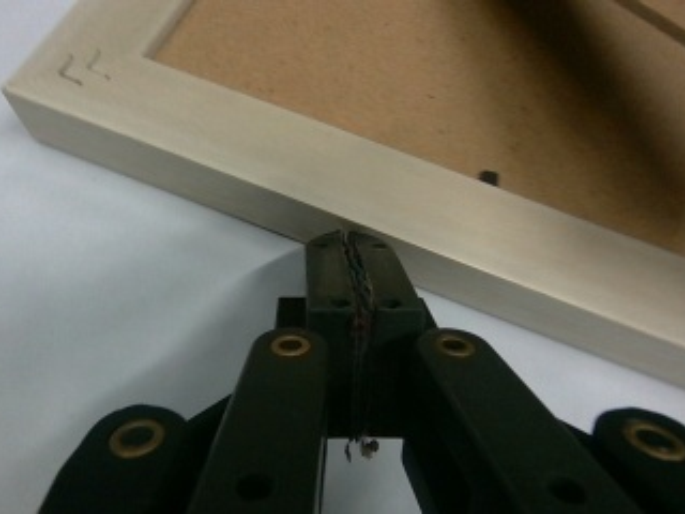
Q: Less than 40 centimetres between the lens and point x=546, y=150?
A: Yep.
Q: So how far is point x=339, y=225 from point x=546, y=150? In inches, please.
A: About 3.8 inches.
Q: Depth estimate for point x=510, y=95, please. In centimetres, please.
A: About 18.2 centimetres.
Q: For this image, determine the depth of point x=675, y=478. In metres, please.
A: About 0.056 metres.
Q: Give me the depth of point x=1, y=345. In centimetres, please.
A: About 11.9 centimetres.
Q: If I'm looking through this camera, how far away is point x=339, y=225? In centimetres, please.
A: About 12.0 centimetres.
